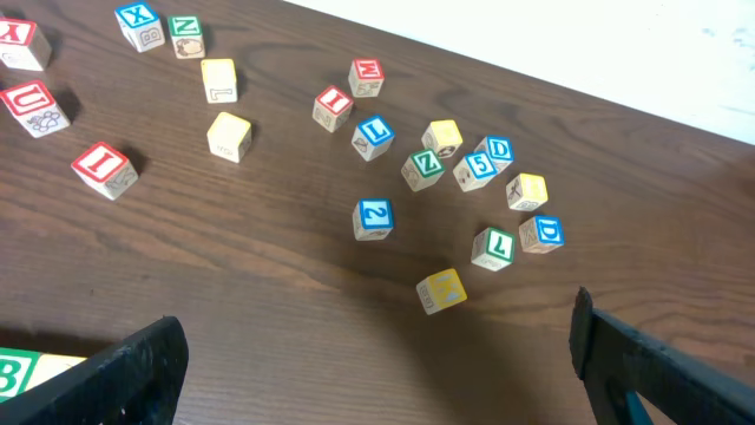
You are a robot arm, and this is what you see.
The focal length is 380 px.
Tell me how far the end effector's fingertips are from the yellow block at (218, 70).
roughly 14.4 inches
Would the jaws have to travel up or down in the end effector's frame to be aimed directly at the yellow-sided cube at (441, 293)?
down
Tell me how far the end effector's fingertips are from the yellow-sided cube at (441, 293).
roughly 10.1 inches
